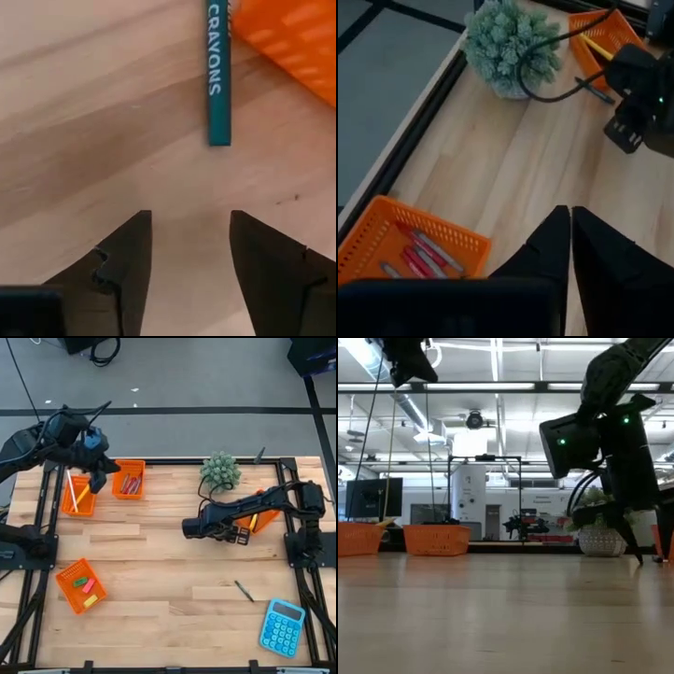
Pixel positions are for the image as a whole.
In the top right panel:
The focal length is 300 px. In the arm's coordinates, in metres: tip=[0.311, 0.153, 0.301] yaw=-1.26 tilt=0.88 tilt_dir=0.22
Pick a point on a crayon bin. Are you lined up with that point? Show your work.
Crayon bin: pixel (358, 257)
Going straight down, the gripper lands at: (530, 311)
Offset right in the picture ≈ -0.210 m
Offset up in the picture ≈ 0.054 m
Picture right, in the arm's axes = (cos(yaw), sin(yaw)) = (cos(-1.26), sin(-1.26)) = (0.306, -0.952)
Picture up, in the arm's axes = (-sin(yaw), cos(yaw)) = (0.952, 0.306)
Move = offset right × picture right + offset up × picture up = -0.210 × (0.306, -0.952) + 0.054 × (0.952, 0.306) = (-0.013, 0.216) m
Target = tip + move = (0.311, 0.153) + (-0.013, 0.216) = (0.298, 0.369) m
Distance to move = √((-0.013)² + 0.216²) = 0.216 m
Lined up (within 0.02 m)? 0.216 ≥ 0.02, so no
